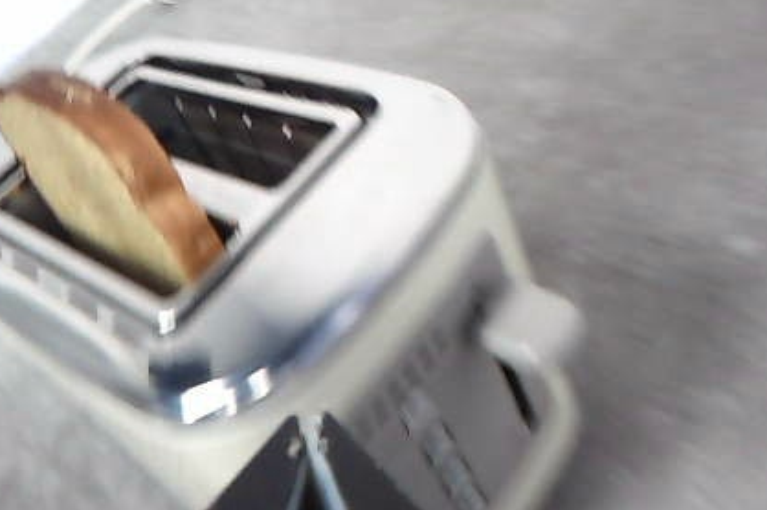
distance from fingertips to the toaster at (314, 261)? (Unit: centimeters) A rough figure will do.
13 cm
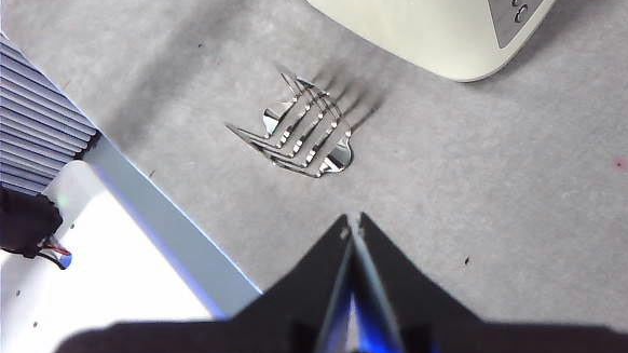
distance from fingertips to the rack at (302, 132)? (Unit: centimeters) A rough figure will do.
36 cm
